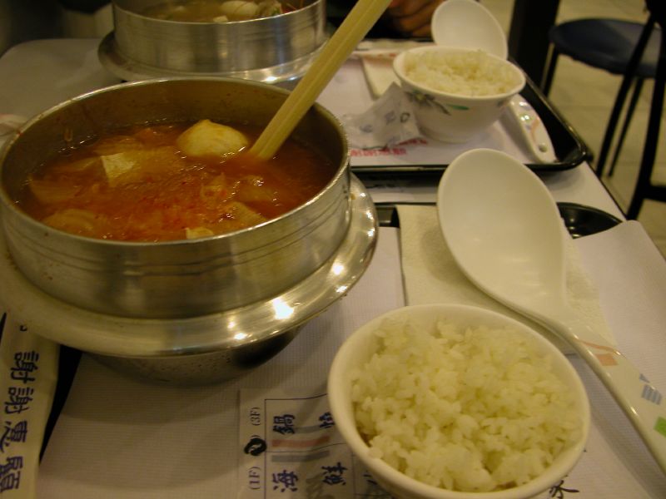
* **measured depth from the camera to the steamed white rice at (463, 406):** 15.3 inches.
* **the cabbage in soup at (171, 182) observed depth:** 17.9 inches.
